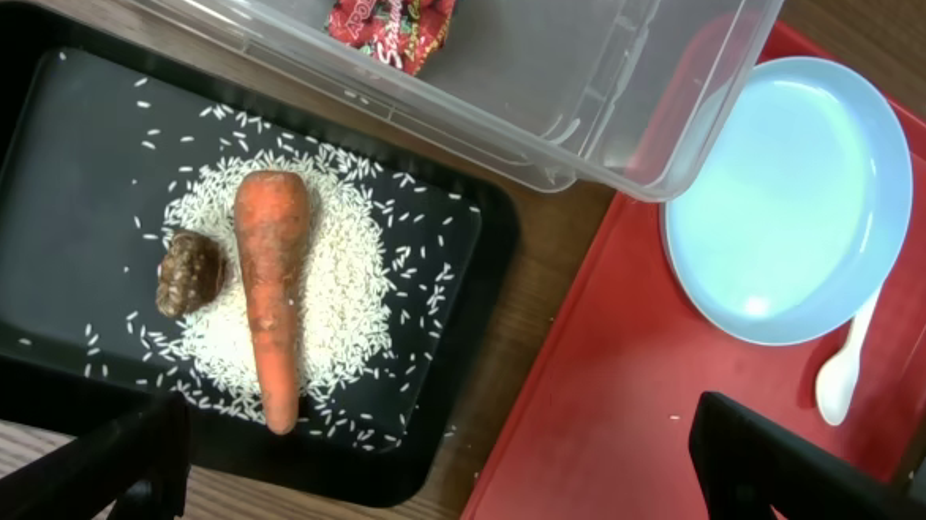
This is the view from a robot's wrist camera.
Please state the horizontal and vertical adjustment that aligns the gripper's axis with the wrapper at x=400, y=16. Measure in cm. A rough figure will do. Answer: 2cm to the left, 6cm up
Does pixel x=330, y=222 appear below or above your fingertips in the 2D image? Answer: above
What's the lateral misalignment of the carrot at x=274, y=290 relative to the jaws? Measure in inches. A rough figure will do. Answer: 3in to the left
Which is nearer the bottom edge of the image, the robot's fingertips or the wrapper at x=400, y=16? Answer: the robot's fingertips
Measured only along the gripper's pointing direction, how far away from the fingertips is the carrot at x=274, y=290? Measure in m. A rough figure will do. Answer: 0.15m
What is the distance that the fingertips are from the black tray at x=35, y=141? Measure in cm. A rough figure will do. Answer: 28cm
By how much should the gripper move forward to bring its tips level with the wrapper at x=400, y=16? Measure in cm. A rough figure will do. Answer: 21cm
